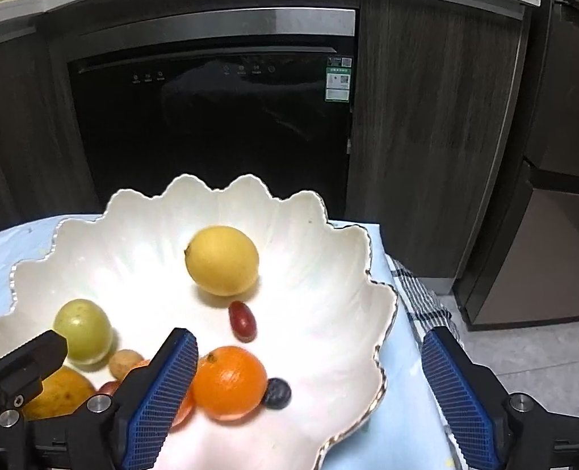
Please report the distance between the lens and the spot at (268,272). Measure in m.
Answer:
0.295 m from the camera.
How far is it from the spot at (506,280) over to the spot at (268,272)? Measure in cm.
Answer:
approx 64.4 cm
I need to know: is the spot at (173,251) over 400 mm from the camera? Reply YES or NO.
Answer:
NO.
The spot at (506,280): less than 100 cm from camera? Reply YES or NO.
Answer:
YES.
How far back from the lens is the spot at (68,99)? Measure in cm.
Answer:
Maybe 61.1 cm.
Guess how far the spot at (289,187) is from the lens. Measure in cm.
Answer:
72.3 cm.
